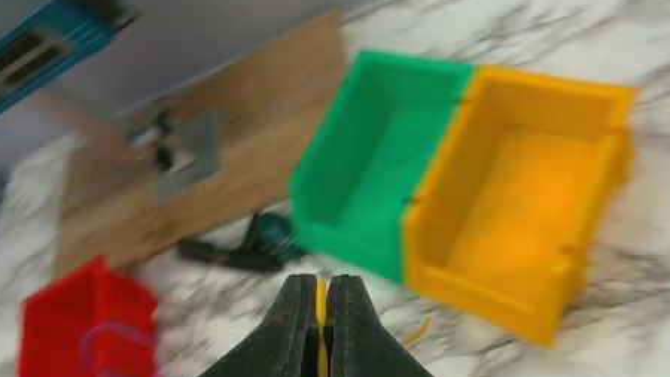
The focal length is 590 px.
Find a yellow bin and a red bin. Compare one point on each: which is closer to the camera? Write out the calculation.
Yellow bin: at (535, 151), depth ≈ 48.8 cm
Red bin: at (107, 341), depth ≈ 53.9 cm
Compare the depths: 48.8 < 53.9
Answer: yellow bin
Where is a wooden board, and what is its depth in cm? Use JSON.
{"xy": [274, 94], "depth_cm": 66.2}
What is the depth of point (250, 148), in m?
0.644
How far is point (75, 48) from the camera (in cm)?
35.6
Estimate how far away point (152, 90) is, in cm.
80.3
